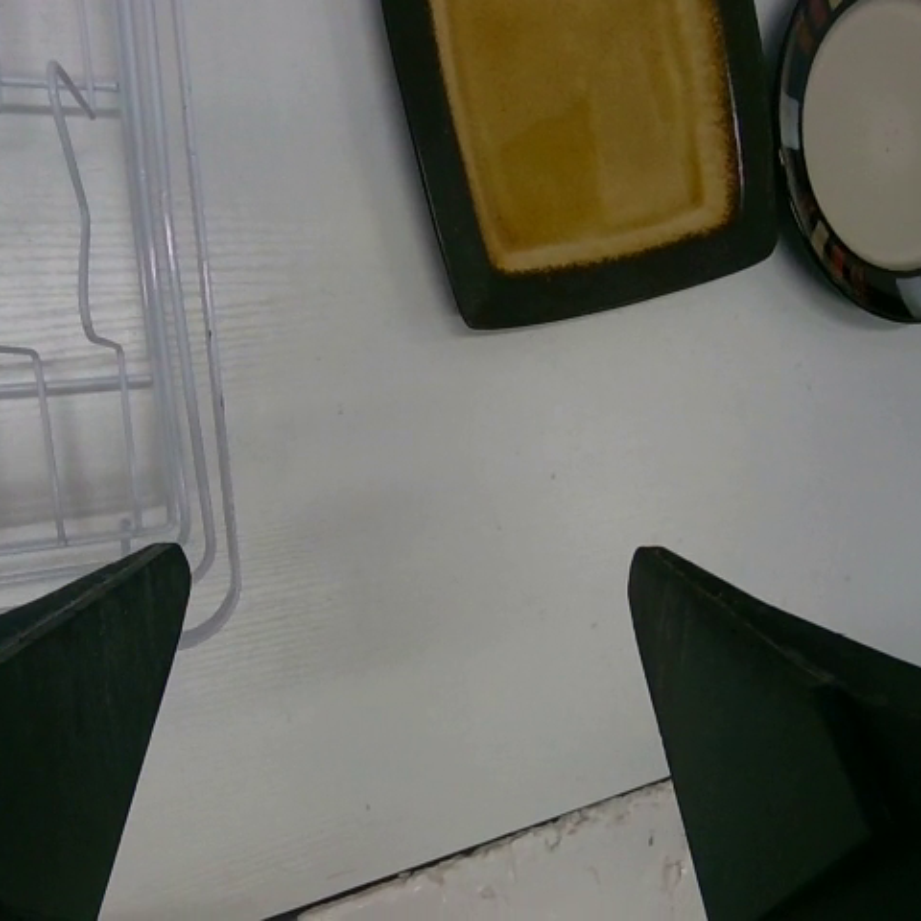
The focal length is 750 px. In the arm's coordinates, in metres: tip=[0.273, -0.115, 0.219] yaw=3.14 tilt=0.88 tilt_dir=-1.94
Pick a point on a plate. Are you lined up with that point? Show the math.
Plate: at (593, 133)
Going straight down, the gripper lands at: (245, 474)
Error right in the image ~ 0.170 m
Error up in the image ~ 0.166 m
Image right, in the arm's axes = (cos(yaw), sin(yaw)) = (cos(3.14), sin(3.14)) = (-1.000, 0.002)
Image up, in the arm's axes = (-sin(yaw), cos(yaw)) = (-0.002, -1.000)
Move = error right * image right + error up * image up = 0.170 * (-1.000, 0.002) + 0.166 * (-0.002, -1.000) = (-0.170, -0.166) m
Goal = tip + move = (0.273, -0.115) + (-0.170, -0.166) = (0.103, -0.281) m
Distance to move = sqrt((-0.170)**2 + (-0.166)**2) = 0.238 m
Lined up (within 0.02 m)? 0.238 >= 0.02, so no
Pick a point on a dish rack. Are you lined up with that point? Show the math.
Dish rack: at (27, 407)
Going straight down, the gripper lands at: (245, 474)
Error right in the image ~ -0.086 m
Error up in the image ~ 0.030 m
Image right, in the arm's axes = (cos(yaw), sin(yaw)) = (cos(3.14), sin(3.14)) = (-1.000, 0.002)
Image up, in the arm's axes = (-sin(yaw), cos(yaw)) = (-0.002, -1.000)
Move = error right * image right + error up * image up = -0.086 * (-1.000, 0.002) + 0.030 * (-0.002, -1.000) = (0.086, -0.030) m
Goal = tip + move = (0.273, -0.115) + (0.086, -0.030) = (0.359, -0.145) m
Distance to move = sqrt(0.086**2 + (-0.030)**2) = 0.091 m
Lined up (within 0.02 m)? 0.091 >= 0.02, so no
